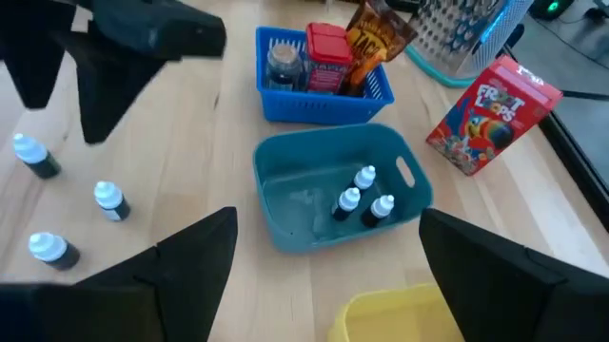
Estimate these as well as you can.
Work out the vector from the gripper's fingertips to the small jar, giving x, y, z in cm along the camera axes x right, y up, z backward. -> (-3.2, 13.4, -23.4)
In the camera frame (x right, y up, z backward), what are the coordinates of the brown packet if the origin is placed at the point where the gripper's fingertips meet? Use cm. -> (6.9, 16.5, -23.9)
